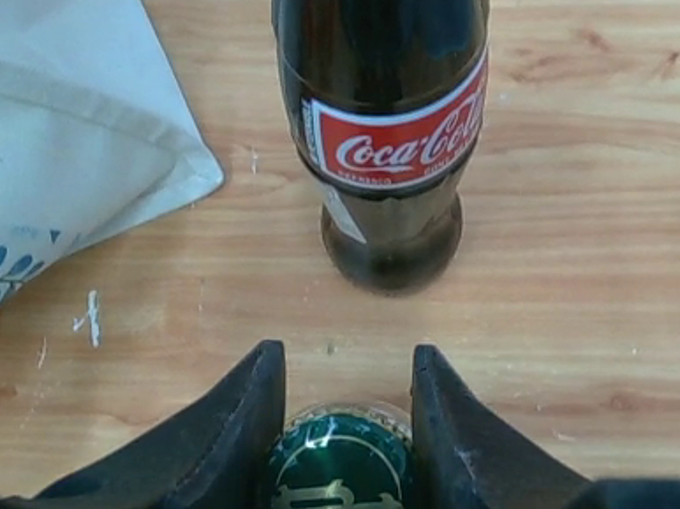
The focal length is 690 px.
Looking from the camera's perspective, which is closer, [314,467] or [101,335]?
[314,467]

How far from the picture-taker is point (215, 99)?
13.70 inches

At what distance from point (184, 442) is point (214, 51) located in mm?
300

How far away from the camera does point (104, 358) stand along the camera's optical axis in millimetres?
305

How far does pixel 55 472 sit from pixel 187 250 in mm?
109

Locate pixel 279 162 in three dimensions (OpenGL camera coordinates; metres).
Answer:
(-0.029, 0.044, -0.332)

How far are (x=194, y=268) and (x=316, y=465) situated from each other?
8.90 inches

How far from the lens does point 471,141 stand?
202 millimetres

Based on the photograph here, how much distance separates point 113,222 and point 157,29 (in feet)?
0.367

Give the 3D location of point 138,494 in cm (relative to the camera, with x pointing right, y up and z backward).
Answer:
(-2.1, -2.5, -7.2)

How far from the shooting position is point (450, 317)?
0.297 meters

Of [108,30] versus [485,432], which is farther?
[108,30]

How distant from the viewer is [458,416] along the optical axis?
100 mm

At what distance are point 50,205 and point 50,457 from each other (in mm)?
110

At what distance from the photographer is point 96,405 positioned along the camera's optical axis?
29.8 cm

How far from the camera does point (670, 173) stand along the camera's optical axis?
311 mm

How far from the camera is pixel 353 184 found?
0.658ft

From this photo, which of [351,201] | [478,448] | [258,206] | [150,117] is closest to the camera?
[478,448]

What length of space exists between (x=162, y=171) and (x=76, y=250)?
58 mm

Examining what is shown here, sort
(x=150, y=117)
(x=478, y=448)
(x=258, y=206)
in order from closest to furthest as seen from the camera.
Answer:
(x=478, y=448) < (x=150, y=117) < (x=258, y=206)

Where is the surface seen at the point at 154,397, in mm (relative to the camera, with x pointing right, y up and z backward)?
(-79, -61, -297)

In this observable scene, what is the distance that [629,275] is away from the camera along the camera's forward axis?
0.296 meters

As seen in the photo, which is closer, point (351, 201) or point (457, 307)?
point (351, 201)
